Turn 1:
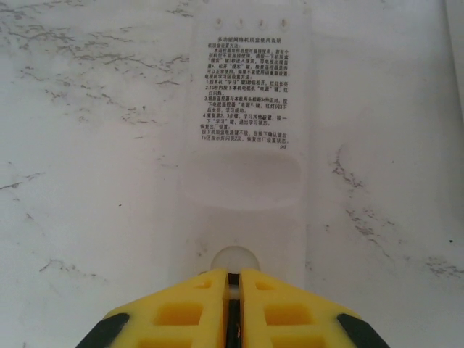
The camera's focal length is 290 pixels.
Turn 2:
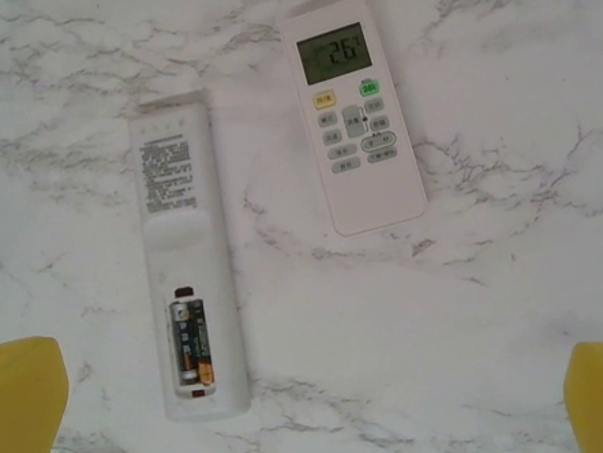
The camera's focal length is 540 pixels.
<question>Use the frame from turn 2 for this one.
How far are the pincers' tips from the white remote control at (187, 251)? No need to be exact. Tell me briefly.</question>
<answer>roughly 23cm</answer>
